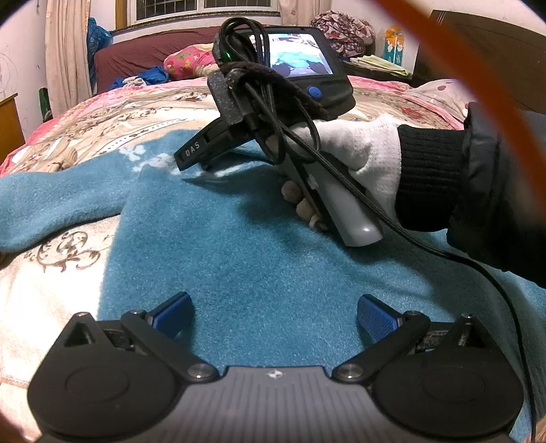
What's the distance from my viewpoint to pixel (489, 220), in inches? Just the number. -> 3.8
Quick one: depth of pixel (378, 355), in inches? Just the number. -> 2.5
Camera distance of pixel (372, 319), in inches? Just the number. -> 4.6
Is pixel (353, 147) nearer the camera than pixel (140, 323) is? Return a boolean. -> False
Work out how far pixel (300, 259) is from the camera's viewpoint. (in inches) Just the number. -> 6.8
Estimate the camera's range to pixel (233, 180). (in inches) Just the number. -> 9.2
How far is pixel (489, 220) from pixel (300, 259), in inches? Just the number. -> 4.9
